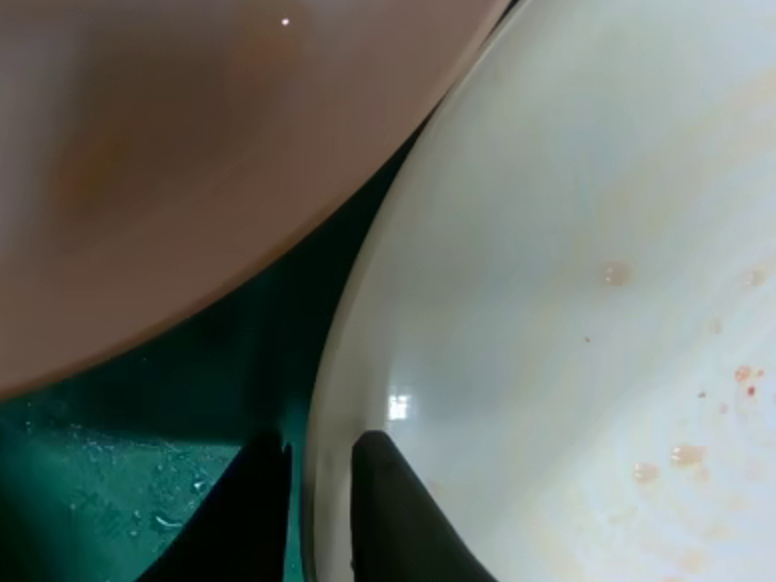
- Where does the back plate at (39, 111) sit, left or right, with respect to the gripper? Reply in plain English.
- Left, as far as I can tell.
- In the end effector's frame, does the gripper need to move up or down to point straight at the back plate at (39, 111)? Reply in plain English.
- The gripper should go up.
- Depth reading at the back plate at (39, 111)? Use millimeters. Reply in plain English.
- Looks like 83 mm.
